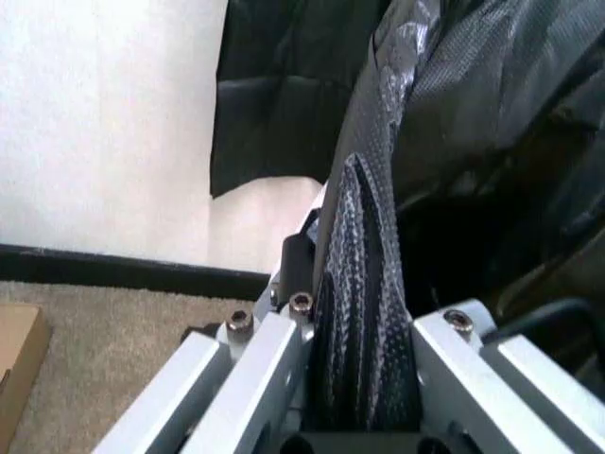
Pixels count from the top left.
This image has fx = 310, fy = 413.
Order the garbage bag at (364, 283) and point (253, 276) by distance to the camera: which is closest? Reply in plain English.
The garbage bag at (364, 283) is the nearer one.
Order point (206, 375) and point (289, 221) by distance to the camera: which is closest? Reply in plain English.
Point (206, 375) is the nearer one.
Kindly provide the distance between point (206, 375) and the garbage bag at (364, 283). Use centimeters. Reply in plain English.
About 4.6 centimetres apart.
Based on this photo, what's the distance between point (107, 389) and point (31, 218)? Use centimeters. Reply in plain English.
roughly 20.9 centimetres
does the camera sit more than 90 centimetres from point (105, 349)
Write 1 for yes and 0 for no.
0
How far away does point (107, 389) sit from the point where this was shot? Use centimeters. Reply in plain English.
Somewhere near 41.7 centimetres.
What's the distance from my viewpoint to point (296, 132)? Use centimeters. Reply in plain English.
About 41.7 centimetres from the camera.
